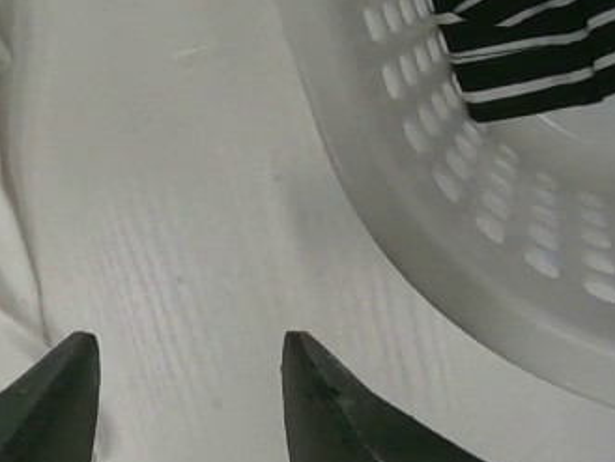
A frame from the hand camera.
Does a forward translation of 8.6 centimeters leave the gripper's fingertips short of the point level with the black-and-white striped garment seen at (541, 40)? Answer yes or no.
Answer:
no
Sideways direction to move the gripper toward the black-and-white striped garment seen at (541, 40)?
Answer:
right
